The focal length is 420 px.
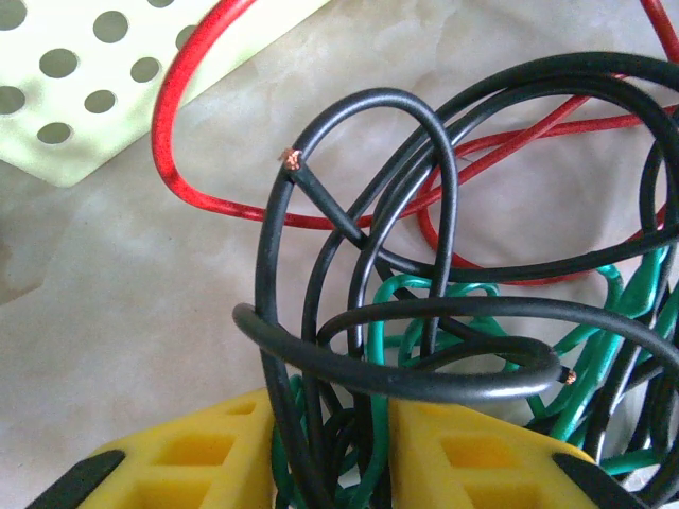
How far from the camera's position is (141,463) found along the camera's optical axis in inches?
2.42

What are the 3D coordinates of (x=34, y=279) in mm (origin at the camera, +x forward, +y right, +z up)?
(125, -90, -6)

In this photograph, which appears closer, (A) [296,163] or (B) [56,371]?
(A) [296,163]

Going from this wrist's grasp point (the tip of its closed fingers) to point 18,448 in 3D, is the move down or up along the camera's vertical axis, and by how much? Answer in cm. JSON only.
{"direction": "down", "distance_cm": 1.8}

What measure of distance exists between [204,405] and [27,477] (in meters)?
0.05

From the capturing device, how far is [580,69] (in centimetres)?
9.5

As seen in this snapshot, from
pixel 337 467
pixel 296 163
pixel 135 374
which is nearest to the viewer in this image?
pixel 296 163

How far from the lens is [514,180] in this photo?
117 millimetres

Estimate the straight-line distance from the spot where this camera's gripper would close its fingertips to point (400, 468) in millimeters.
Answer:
20

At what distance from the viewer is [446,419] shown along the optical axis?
75 mm

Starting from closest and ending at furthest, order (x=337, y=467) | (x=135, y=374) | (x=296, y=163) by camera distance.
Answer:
(x=296, y=163) < (x=337, y=467) < (x=135, y=374)

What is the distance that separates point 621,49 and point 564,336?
9.0 centimetres

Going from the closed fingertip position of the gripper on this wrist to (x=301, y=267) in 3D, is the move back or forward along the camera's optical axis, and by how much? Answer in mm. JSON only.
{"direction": "forward", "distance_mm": 23}

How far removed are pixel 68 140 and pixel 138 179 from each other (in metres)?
0.02

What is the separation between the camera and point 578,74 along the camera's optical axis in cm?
9.6

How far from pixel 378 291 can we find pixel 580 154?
0.07m

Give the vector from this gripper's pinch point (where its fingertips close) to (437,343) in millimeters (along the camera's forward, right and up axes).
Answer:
(3, 24, 14)

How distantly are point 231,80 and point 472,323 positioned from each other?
10.5 cm

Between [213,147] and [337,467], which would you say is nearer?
[337,467]

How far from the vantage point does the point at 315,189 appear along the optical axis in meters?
0.07

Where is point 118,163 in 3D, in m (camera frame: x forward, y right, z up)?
(0.132, -0.068, 0.030)

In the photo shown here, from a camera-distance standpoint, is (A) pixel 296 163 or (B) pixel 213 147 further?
(B) pixel 213 147

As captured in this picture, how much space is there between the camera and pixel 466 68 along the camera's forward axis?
0.13m

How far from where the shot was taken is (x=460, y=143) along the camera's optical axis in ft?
0.40

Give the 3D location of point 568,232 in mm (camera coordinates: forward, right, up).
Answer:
(111, 63, 7)

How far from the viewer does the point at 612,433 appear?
0.321 feet

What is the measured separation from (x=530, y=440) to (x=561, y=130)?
0.09 meters
